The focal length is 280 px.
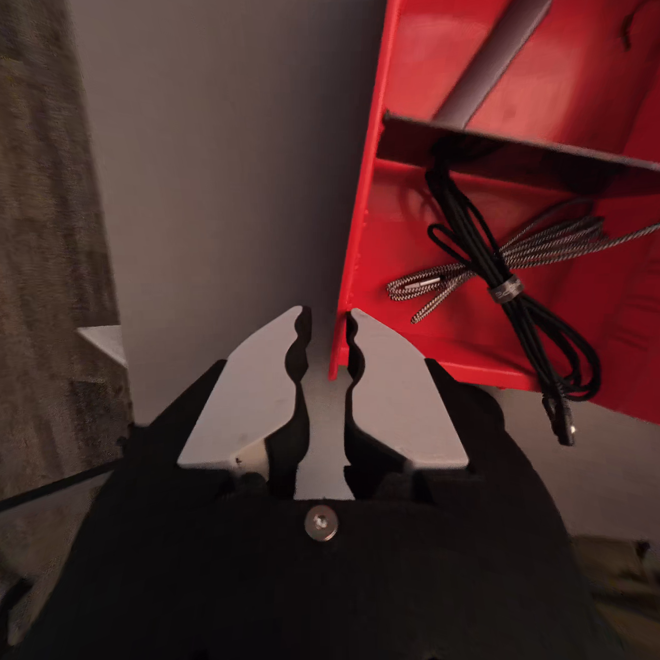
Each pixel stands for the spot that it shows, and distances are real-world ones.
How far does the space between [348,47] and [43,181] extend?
117.8 cm

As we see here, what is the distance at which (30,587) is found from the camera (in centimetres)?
144.1

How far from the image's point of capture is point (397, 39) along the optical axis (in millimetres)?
183

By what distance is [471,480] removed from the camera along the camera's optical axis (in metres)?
0.060

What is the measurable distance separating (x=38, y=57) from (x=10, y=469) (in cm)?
160.0

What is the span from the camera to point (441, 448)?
0.066 meters

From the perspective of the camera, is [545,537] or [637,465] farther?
[637,465]

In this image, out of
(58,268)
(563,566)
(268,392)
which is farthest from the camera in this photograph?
(58,268)

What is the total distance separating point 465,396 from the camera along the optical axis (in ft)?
0.263

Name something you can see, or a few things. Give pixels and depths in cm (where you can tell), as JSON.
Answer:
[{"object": "black divider", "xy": [535, 157], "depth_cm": 15.5}, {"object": "red bin", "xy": [360, 214], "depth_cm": 12.6}, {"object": "grey hub", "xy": [493, 61], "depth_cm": 17.8}, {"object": "grey braided cable", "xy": [446, 282]}]

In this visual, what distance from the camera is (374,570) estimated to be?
0.145 ft

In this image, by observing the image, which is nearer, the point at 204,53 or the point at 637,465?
the point at 204,53

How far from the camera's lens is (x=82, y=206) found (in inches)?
35.29

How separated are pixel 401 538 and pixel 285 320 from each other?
3.32 inches

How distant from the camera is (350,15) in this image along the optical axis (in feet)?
0.601

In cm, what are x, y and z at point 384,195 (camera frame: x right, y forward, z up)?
(4.2, 21.4, 10.4)

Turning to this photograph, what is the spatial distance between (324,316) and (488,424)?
0.620 feet

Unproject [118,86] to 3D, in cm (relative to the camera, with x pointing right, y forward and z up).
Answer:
(-14.9, 19.5, 17.2)
